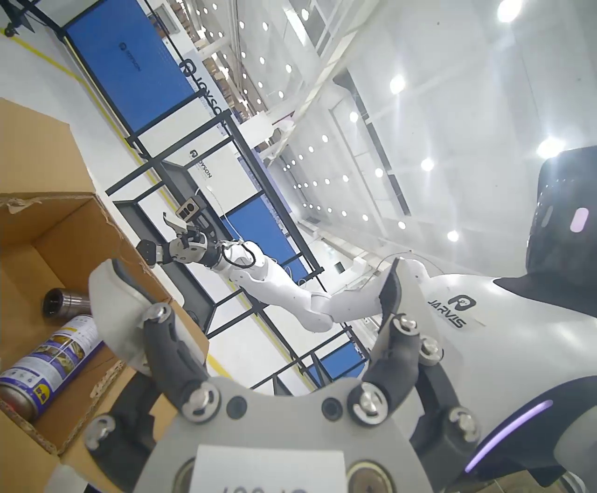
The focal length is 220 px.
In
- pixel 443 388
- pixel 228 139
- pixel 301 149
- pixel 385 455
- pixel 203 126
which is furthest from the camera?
pixel 301 149

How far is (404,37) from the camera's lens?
399.9cm

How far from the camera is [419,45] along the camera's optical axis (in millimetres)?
3918

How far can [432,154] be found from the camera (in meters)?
4.71

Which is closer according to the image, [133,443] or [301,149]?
[133,443]

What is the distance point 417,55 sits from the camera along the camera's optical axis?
13.196ft

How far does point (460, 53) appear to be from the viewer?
141.25 inches

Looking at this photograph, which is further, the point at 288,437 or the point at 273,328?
the point at 273,328

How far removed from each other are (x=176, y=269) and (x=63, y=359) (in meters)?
1.08

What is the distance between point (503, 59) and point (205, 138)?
5.41 m

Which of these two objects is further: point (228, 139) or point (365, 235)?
point (365, 235)

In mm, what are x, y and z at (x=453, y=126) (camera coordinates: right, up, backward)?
(3273, 2416, -4133)

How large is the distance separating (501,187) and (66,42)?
7056 millimetres

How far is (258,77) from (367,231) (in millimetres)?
5797

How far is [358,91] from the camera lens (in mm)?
5353

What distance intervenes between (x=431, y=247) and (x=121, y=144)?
264.80 inches

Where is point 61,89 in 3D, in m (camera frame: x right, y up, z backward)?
(-2.088, 1.498, -1.851)

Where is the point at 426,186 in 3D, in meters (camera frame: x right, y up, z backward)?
(3.371, 1.507, -5.180)

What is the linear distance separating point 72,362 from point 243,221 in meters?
2.96

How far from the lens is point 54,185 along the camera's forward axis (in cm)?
28.3

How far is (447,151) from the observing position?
14.484ft

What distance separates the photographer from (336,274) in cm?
653.4

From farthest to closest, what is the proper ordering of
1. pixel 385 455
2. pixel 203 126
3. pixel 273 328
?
1. pixel 273 328
2. pixel 203 126
3. pixel 385 455
